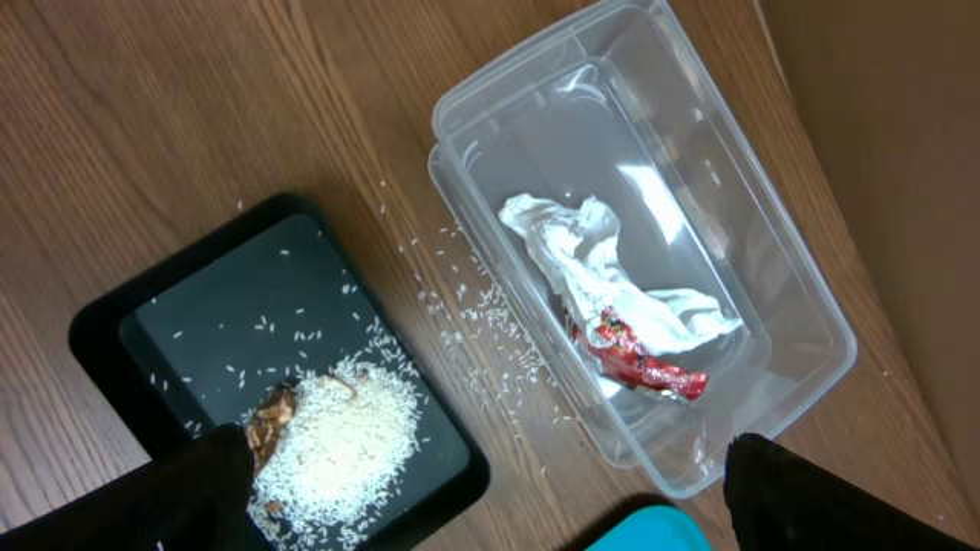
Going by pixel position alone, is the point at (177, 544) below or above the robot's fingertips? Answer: below
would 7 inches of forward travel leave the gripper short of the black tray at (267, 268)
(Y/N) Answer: Y
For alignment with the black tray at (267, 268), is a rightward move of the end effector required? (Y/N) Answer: N
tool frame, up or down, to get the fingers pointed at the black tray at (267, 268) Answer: down
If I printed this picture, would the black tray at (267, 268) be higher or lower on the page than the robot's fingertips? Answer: higher
